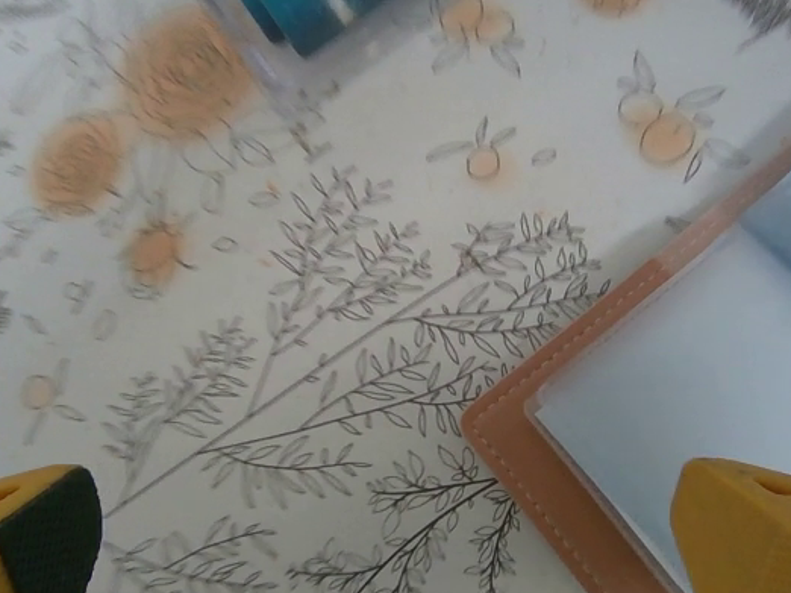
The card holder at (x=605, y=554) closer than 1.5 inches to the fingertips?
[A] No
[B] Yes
[A] No
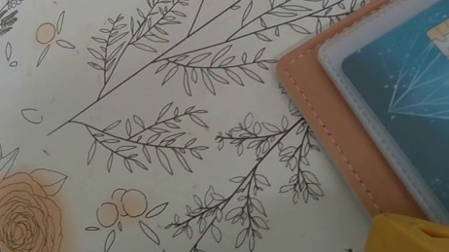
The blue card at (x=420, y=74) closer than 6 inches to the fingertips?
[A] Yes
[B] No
[A] Yes
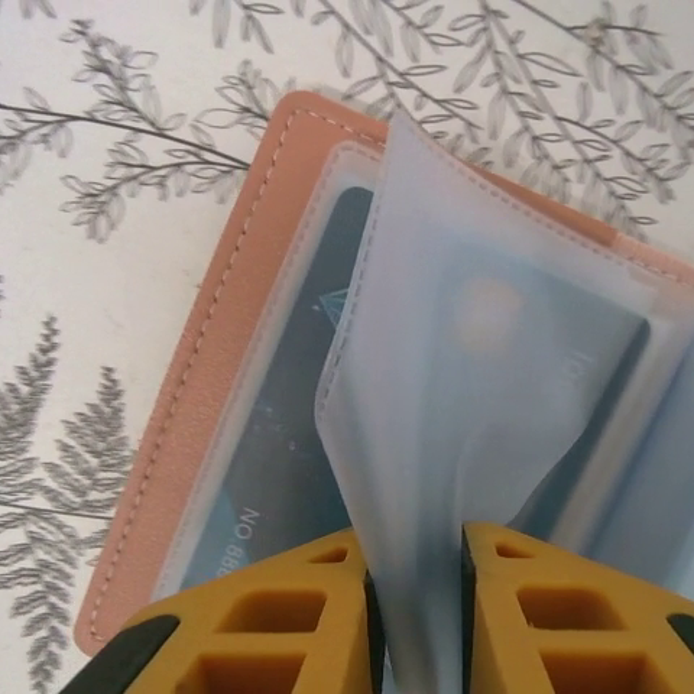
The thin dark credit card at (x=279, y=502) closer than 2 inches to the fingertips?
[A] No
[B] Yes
[B] Yes
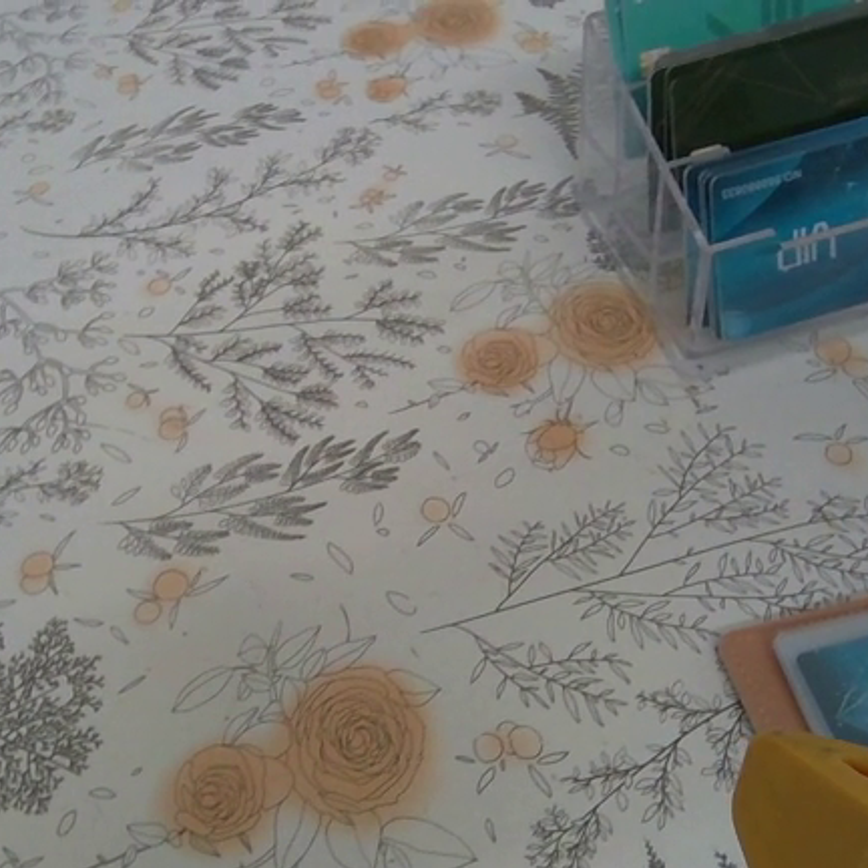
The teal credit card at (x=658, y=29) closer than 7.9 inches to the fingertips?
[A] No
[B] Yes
[A] No
